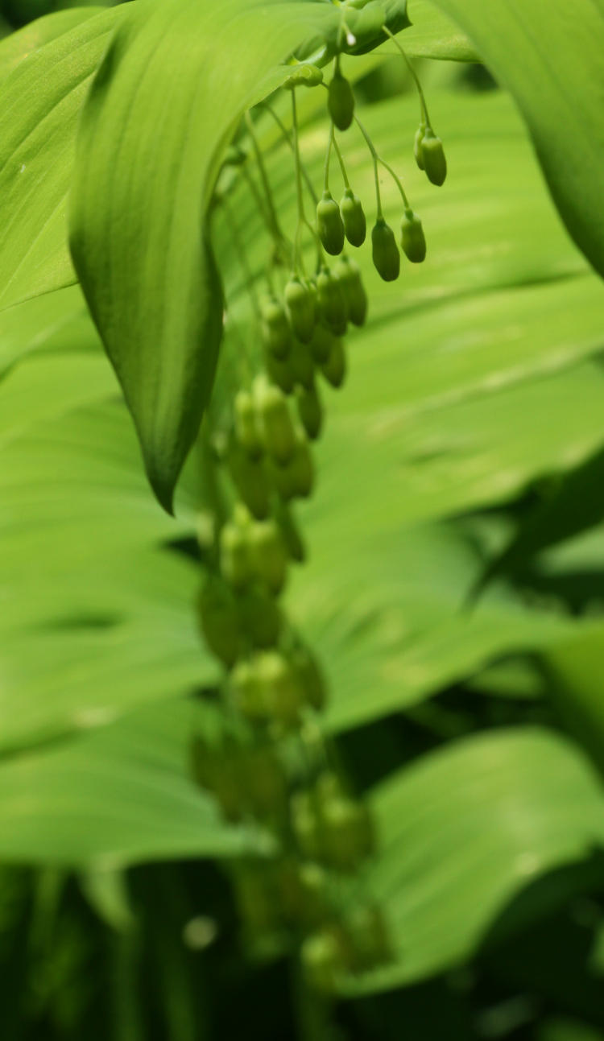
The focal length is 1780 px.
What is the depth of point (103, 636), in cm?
36.2
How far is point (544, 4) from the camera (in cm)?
17.8
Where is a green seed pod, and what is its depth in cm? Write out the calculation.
Pixel: (274, 421)
Opposite edges: (262, 376), (285, 462)
Apparent size = √((285 − 262)² + (462 − 376)²) = 89 px
Real size ≈ 1.3 cm
Depth = focal length × real size ÷ apparent size = 1780 × 1.3 ÷ 89 = 26.0 cm
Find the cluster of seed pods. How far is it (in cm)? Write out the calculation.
Pixel: (262, 576)
Opposite edges: (312, 983), (318, 71)
Apparent size = √((318 − 312)² + (983 − 71)²) = 912 px
Real size ≈ 15.2 cm
Depth = focal length × real size ÷ apparent size = 1780 × 15.2 ÷ 912 = 29.7 cm
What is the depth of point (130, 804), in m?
0.389
